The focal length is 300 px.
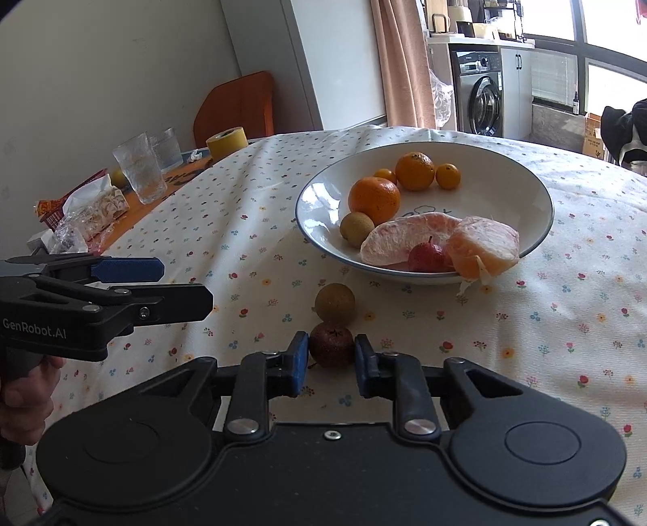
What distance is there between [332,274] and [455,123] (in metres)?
1.52

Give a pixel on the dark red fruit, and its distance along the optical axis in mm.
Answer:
(332,345), 127 mm

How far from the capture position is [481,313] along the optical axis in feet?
0.56

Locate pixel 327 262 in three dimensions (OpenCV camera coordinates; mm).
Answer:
(-4, -4, 236)

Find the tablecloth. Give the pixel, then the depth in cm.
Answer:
(251,227), 29.5 cm

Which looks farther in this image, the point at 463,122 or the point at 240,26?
the point at 463,122

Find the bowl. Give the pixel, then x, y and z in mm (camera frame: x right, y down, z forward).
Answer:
[542, 194], at (161, -55, 185)

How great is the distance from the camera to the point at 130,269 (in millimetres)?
183

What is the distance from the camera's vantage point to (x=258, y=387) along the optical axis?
0.07m

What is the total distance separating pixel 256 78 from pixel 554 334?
1.24 meters

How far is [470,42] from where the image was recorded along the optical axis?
116.5cm

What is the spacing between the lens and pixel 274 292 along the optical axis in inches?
8.78

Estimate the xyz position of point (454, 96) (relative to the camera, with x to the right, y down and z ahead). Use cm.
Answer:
(63.6, -88.8, 129.7)

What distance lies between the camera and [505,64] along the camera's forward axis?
1439 mm

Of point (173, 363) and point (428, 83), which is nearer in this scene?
point (173, 363)

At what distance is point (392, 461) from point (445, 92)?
5.056 ft

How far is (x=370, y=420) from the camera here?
0.14 meters

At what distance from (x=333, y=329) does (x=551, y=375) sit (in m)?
0.12

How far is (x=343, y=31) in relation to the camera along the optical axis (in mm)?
837

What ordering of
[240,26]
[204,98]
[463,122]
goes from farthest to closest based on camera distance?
[463,122] → [204,98] → [240,26]
